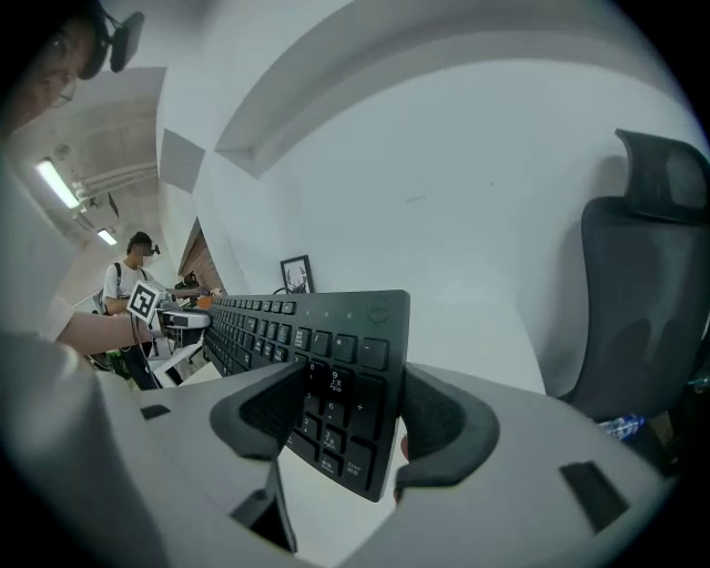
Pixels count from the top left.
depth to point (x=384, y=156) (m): 0.35
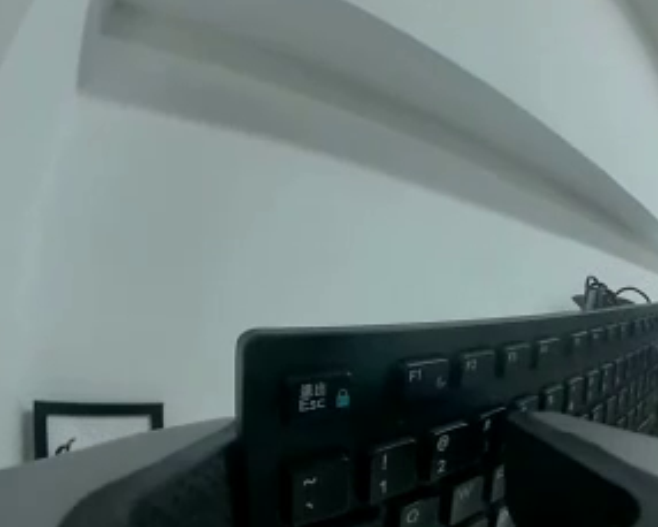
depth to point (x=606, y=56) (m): 0.82
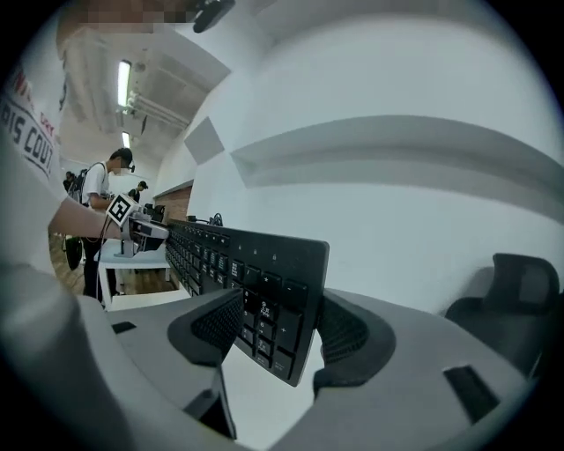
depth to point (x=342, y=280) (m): 0.42
